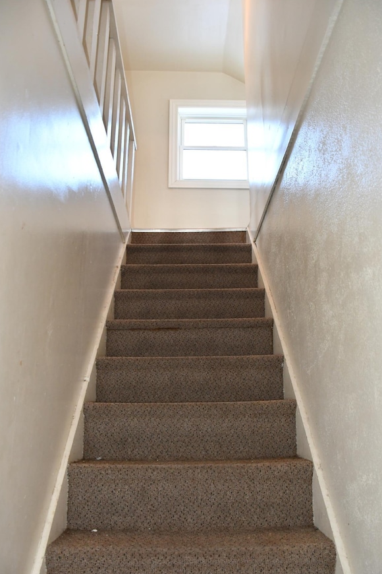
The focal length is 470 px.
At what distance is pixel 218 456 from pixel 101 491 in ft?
1.46

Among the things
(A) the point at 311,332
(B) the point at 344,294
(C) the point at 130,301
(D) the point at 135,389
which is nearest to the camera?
(B) the point at 344,294

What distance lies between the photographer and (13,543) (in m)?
1.12

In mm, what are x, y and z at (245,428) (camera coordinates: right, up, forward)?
(204, -531, 1759)

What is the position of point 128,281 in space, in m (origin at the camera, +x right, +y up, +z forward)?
(-0.39, 0.03, 2.91)

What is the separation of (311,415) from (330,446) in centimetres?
21

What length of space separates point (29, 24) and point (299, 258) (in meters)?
1.15

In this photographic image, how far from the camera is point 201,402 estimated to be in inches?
71.8

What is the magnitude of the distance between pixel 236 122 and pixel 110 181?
305cm

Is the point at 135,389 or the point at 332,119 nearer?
the point at 332,119

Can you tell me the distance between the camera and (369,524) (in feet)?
3.59

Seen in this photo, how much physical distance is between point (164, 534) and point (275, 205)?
60.0 inches

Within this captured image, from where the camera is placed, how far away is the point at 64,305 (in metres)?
1.60

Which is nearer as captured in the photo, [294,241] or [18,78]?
[18,78]

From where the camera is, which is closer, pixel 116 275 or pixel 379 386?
pixel 379 386

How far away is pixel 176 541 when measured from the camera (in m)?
1.36

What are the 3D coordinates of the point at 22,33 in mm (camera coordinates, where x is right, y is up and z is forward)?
(-420, 632, 1171)

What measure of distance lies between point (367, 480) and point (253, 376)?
0.92 meters

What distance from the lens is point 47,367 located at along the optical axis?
140cm

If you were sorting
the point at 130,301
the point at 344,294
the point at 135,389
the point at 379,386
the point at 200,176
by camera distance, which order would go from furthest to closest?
the point at 200,176
the point at 130,301
the point at 135,389
the point at 344,294
the point at 379,386

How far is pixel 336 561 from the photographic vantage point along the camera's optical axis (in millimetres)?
1282

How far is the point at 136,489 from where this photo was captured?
4.98ft

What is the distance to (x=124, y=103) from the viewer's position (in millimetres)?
3470
